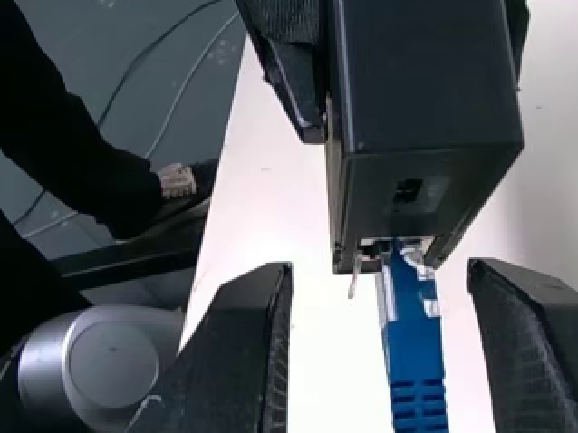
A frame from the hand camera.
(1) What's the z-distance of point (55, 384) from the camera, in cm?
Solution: 42.9cm
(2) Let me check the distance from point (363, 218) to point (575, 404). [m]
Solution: 0.038m
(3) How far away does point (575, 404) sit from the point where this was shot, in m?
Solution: 0.065m
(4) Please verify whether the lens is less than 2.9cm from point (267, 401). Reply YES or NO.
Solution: NO
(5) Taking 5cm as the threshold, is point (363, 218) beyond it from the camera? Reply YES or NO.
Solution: YES
